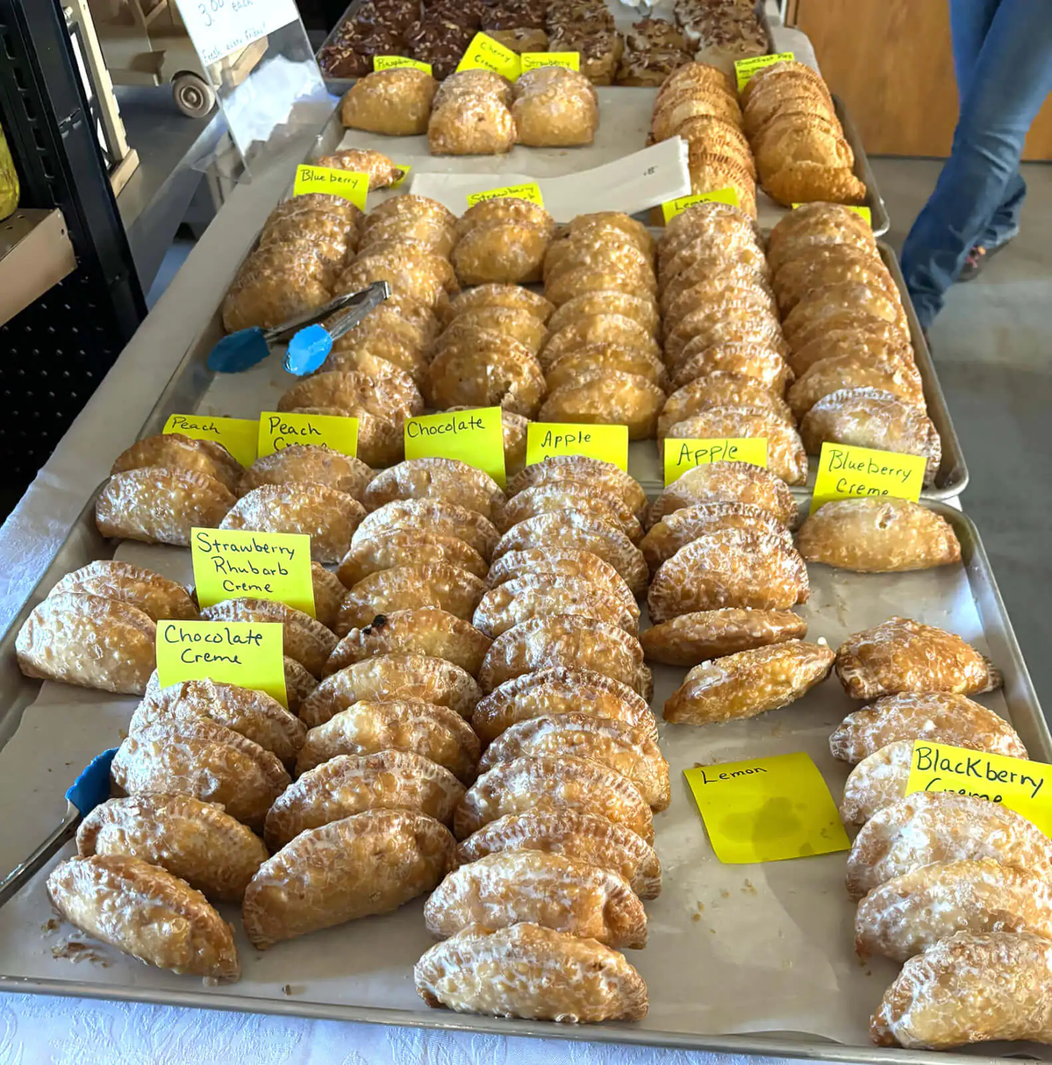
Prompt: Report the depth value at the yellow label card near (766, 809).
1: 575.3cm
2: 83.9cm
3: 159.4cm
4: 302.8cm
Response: 2: 83.9cm

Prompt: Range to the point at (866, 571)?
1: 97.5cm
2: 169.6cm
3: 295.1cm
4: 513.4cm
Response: 1: 97.5cm

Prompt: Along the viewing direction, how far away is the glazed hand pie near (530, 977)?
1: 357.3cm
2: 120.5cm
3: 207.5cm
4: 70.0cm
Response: 4: 70.0cm

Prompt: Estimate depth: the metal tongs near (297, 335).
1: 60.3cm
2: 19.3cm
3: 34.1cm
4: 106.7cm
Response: 4: 106.7cm

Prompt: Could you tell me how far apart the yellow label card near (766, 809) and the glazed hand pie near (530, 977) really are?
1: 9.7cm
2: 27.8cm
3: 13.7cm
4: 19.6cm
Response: 4: 19.6cm

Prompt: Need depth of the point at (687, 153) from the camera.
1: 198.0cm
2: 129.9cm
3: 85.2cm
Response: 2: 129.9cm

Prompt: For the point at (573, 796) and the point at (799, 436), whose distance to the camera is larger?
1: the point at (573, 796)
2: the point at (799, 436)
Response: 2: the point at (799, 436)

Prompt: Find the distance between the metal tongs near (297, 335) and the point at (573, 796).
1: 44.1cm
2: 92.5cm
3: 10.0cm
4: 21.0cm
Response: 1: 44.1cm

